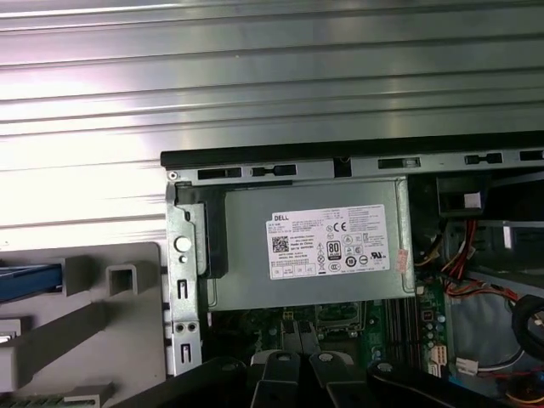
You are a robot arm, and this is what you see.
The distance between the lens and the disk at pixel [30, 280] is 28.8 cm.
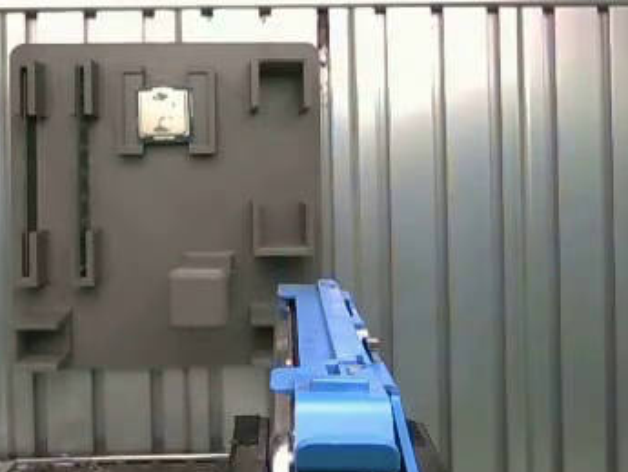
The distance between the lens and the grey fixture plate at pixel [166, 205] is 48.1 cm.
